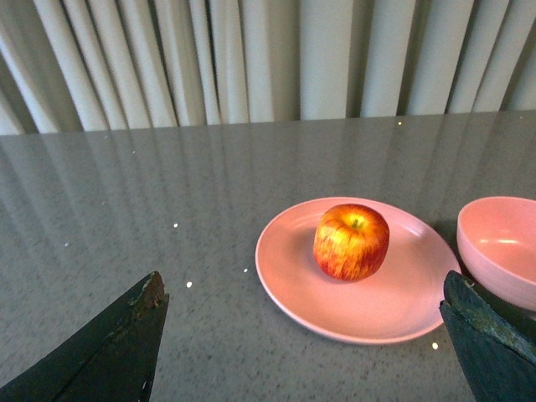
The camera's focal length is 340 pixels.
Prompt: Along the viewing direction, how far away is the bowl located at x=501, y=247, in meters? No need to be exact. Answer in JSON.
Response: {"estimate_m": 0.36}

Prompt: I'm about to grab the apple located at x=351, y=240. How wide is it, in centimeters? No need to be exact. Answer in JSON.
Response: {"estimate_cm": 7}

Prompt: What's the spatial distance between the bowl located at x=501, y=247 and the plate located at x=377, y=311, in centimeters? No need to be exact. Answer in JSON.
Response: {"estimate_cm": 17}

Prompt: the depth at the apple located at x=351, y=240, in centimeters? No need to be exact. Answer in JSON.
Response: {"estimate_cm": 29}

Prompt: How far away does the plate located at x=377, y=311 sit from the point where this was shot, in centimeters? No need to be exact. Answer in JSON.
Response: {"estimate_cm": 30}

